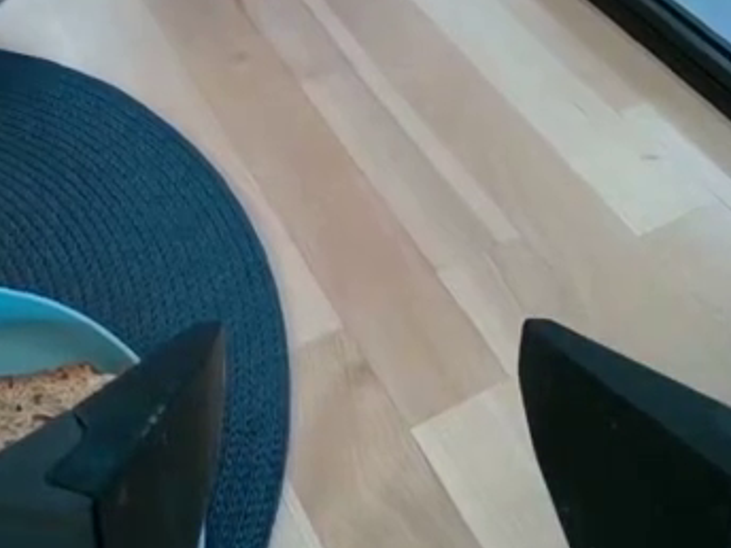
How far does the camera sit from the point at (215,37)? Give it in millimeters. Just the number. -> 358
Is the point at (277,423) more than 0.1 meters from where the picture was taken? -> Yes
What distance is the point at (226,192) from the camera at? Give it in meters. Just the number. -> 0.298
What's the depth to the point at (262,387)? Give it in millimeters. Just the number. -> 249
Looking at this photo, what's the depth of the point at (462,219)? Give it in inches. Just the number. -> 12.1
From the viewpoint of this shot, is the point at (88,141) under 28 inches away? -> Yes
